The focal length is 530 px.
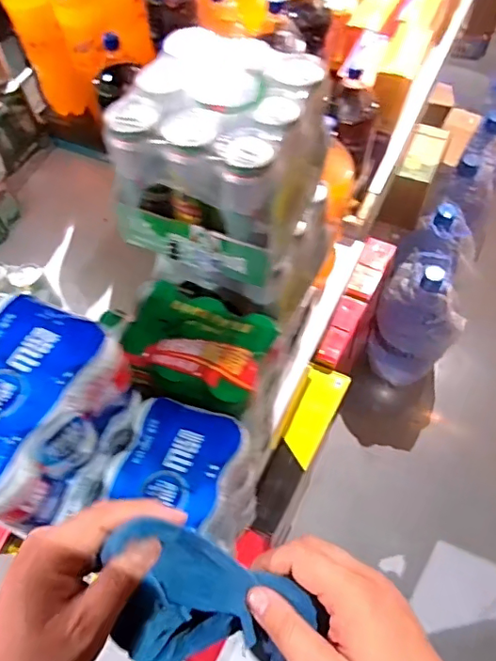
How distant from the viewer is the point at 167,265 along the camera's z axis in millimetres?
782

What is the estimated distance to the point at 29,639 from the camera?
300 mm

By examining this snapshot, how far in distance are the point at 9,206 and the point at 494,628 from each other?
176.6 cm

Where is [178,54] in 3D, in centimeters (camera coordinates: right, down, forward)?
(-8.2, -32.1, 64.9)

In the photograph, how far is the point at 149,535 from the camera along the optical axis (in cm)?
31.4

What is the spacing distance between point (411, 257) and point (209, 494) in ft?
4.791

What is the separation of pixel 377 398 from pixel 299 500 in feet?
1.613

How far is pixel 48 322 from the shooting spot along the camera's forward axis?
49.2cm

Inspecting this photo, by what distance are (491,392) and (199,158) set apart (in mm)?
1803

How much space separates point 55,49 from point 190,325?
951 millimetres

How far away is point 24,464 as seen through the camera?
43.1 centimetres

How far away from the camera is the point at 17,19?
1201mm

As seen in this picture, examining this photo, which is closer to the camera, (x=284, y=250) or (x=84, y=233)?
(x=284, y=250)

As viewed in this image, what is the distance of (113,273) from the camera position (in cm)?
122.1

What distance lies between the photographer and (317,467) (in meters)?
1.750

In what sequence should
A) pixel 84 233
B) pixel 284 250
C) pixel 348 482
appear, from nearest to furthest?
pixel 284 250, pixel 84 233, pixel 348 482

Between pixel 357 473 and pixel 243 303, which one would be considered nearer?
pixel 243 303

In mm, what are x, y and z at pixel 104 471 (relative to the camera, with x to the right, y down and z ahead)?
(-151, 150, 540)

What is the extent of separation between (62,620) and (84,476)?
0.803ft

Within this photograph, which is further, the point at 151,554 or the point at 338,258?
the point at 338,258

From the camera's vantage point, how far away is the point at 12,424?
0.445 metres

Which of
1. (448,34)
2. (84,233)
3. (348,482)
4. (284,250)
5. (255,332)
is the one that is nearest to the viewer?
(255,332)

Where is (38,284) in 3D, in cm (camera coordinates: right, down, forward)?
(-40.3, -8.6, 101.6)
